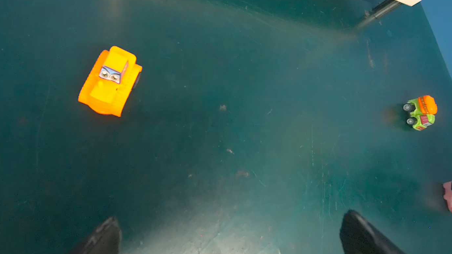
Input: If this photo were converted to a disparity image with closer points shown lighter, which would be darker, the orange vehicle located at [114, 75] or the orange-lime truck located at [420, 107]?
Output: the orange-lime truck
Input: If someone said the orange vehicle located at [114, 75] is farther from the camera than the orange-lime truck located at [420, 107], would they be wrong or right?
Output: wrong
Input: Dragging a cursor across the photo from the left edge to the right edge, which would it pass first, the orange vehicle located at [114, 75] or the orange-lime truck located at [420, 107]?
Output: the orange vehicle
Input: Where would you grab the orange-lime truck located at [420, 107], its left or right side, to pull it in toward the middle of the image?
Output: left
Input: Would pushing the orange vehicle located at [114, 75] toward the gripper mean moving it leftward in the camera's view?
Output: no
